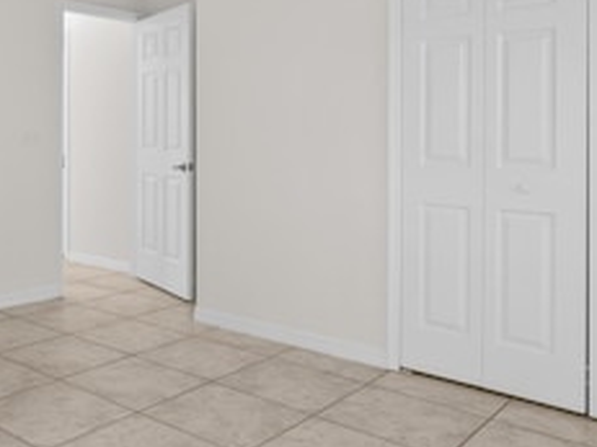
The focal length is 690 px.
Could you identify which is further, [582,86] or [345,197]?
[345,197]

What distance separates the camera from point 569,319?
374 cm

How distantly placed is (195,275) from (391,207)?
182 centimetres

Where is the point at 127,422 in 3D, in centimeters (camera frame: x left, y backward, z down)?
(77, -312, 88)

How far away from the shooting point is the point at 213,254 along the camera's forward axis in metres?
4.68

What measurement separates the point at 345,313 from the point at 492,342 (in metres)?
0.75

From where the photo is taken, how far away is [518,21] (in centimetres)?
364

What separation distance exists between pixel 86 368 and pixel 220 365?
2.43 ft

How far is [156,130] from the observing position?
5.48 m

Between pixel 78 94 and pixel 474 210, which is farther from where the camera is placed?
pixel 78 94

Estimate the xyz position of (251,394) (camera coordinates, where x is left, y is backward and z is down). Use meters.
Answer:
(0.27, -3.61, 0.82)

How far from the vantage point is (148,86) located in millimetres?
5501

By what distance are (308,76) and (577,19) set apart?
135 cm

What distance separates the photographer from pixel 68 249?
6.60m

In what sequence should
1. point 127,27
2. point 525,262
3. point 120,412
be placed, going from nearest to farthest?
1. point 120,412
2. point 525,262
3. point 127,27

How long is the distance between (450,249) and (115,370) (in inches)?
73.2

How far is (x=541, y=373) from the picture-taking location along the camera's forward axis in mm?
3827

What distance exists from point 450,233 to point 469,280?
241 millimetres

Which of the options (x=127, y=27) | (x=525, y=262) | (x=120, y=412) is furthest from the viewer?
(x=127, y=27)

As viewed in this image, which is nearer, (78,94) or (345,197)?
(345,197)

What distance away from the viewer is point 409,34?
3.88 meters

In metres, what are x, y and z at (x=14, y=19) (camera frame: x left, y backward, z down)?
(2.02, -4.51, -1.46)

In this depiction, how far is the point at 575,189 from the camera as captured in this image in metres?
3.64
